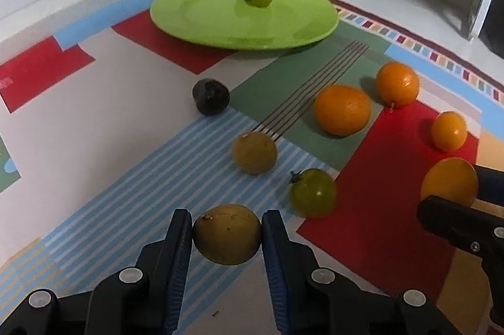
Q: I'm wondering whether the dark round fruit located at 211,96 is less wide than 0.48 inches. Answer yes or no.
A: No
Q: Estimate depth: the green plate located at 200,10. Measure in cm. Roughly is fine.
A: Approximately 35 centimeters
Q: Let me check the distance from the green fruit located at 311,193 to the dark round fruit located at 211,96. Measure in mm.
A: Approximately 102 millimeters
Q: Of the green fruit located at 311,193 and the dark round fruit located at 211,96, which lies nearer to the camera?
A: The green fruit
